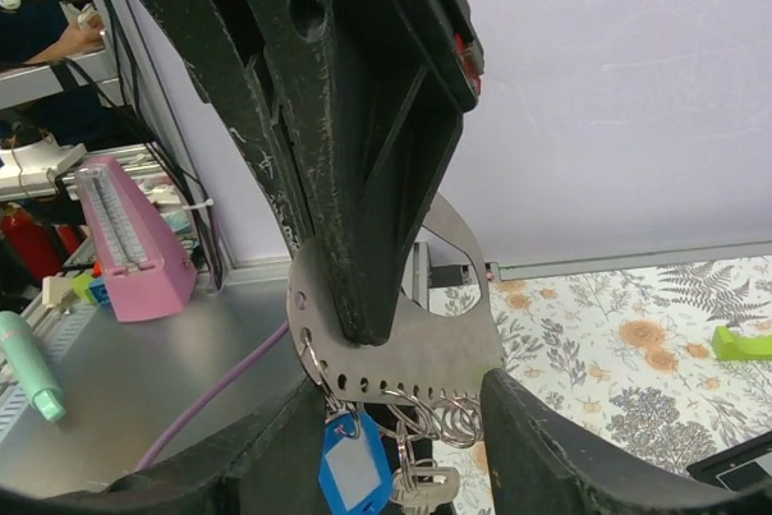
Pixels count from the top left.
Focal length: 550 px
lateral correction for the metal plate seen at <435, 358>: right
